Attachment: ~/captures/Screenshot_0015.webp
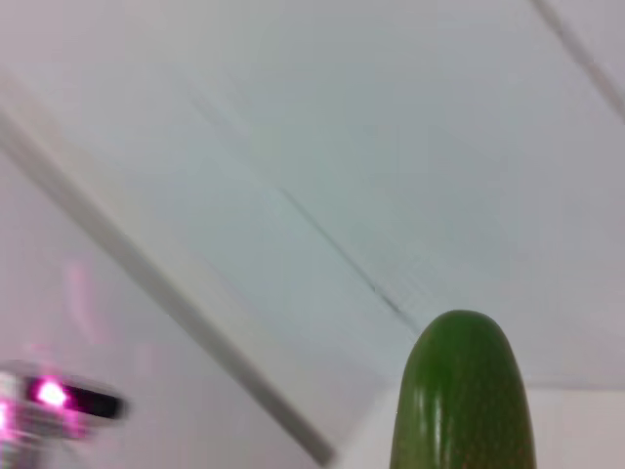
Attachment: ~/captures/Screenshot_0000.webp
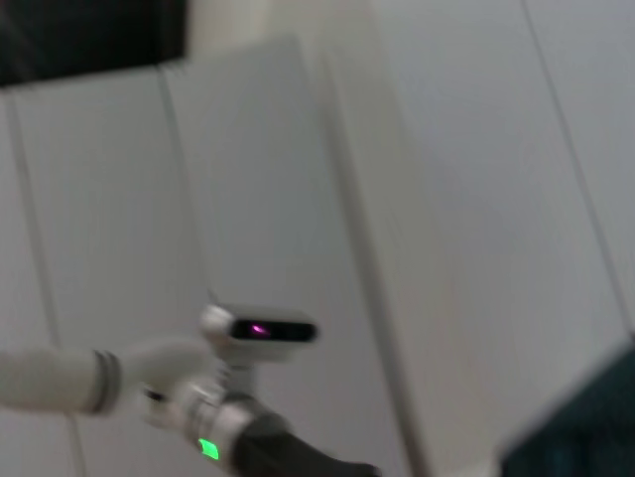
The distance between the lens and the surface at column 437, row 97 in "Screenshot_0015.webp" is 39.0 cm.
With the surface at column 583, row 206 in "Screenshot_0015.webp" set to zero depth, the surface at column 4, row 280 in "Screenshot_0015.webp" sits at 78.4 cm.
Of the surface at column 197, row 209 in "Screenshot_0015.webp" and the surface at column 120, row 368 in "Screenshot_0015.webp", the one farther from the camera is the surface at column 120, row 368 in "Screenshot_0015.webp".
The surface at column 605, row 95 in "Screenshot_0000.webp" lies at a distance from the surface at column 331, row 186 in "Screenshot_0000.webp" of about 87.3 cm.
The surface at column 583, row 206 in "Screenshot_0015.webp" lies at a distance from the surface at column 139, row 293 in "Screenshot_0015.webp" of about 100.8 cm.
